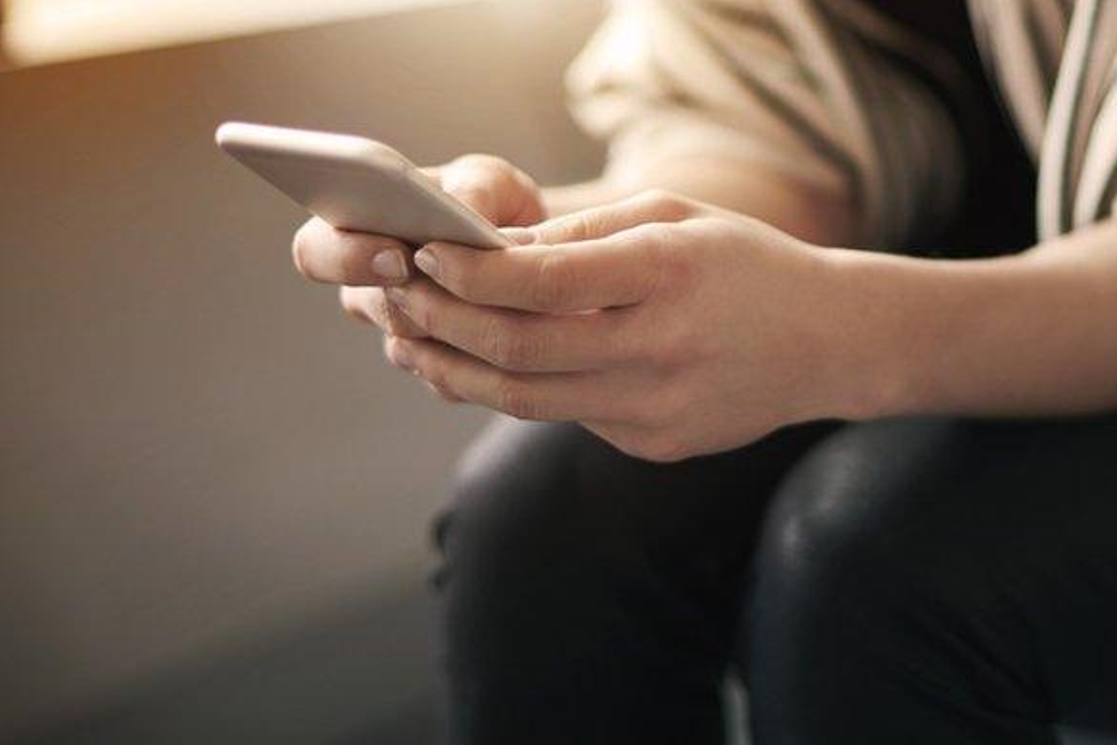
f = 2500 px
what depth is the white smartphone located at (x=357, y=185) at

93.7 cm

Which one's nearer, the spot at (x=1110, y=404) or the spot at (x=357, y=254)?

The spot at (x=357, y=254)

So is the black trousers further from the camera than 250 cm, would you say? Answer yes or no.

No

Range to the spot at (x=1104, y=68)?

118.9 cm

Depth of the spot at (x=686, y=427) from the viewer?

102.1 cm

